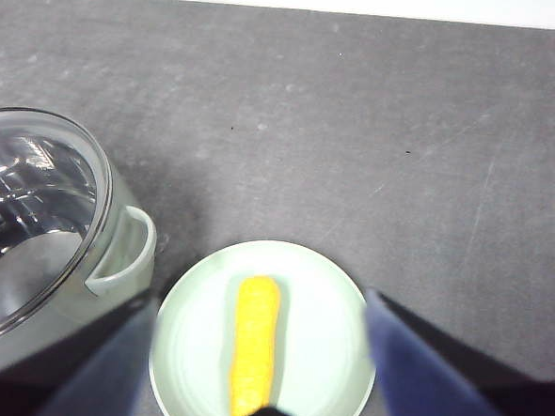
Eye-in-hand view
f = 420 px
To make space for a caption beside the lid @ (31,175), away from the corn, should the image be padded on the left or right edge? left
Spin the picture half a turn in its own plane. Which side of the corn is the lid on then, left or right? right
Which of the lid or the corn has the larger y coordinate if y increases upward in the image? the lid
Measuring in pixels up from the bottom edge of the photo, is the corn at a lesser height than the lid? yes
